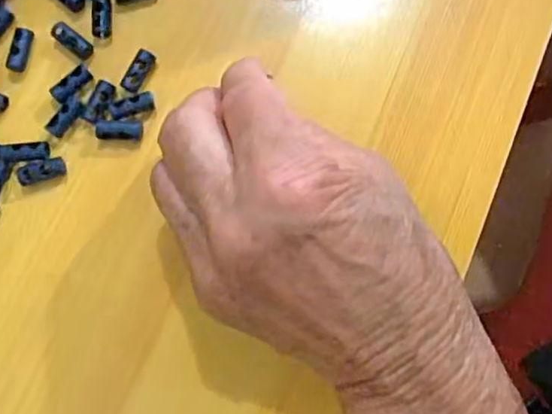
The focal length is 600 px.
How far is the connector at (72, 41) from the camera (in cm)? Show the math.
Opposite edges: (53, 26), (91, 55)
Real size: about 2.1 cm
Size in pixels = sqrt((91 - 53)^2 + (55 - 26)^2) = 48 px
Depth = focal length * real size / size in pixels = 600 * 2.1 / 48 = 26.2 cm
